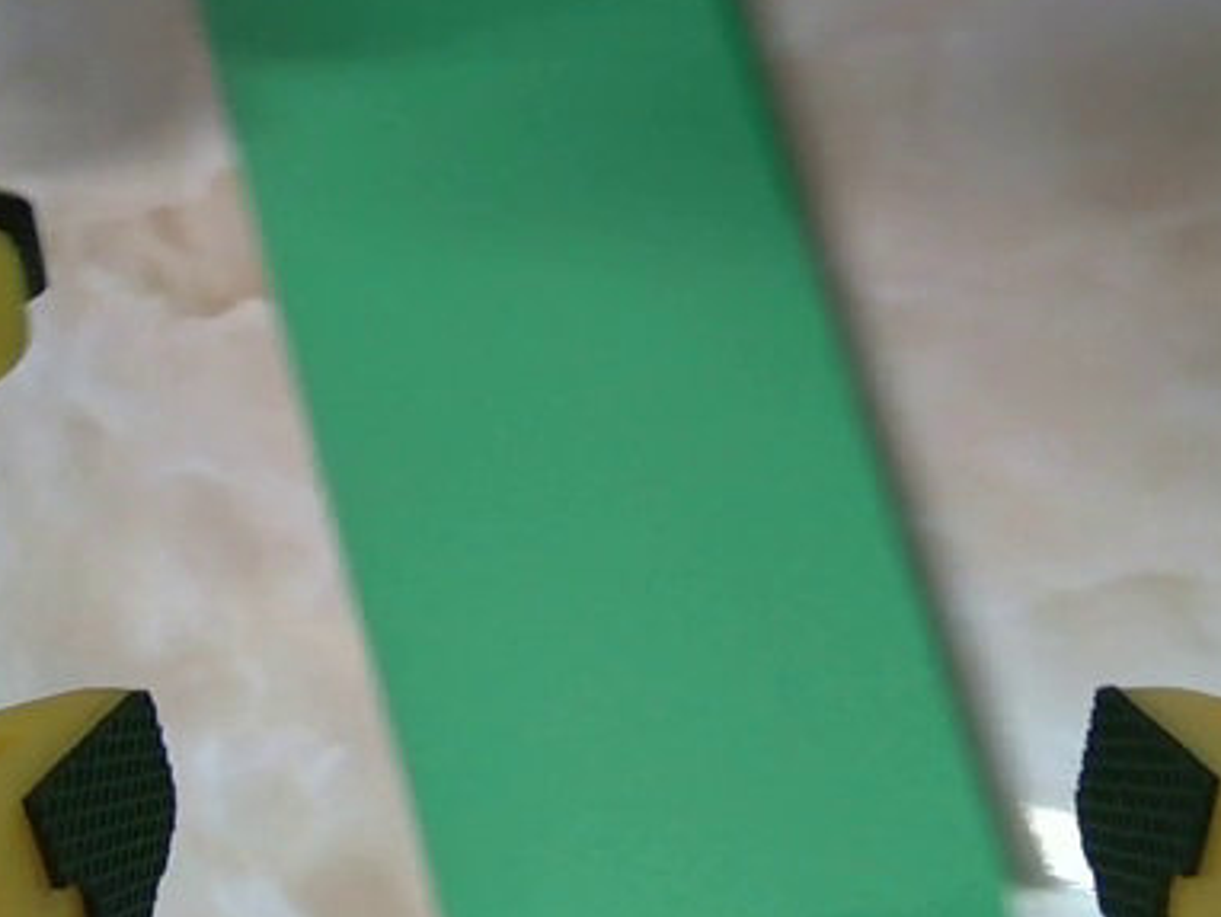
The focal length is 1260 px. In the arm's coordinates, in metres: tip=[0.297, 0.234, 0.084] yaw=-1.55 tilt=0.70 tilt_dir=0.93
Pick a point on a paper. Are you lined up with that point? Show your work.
Paper: at (560, 423)
Where the gripper would land if lowered vertically: (951, 539)
Error right in the picture: about -0.054 m
Error up in the picture: about 0.011 m
Picture right, in the arm's axes = (cos(yaw), sin(yaw)) = (cos(-1.55), sin(-1.55)) = (0.021, -1.000)
Picture up, in the arm's axes = (-sin(yaw), cos(yaw)) = (1.000, 0.021)
Move = error right * picture right + error up * picture up = -0.054 * (0.021, -1.000) + 0.011 * (1.000, 0.021) = (0.010, 0.054) m
New position = tip + move = (0.297, 0.234) + (0.010, 0.054) = (0.307, 0.288) m
Distance to move = sqrt(0.010^2 + 0.054^2) = 0.055 m
Lined up (within 0.02 m)? 0.055 >= 0.02, so no
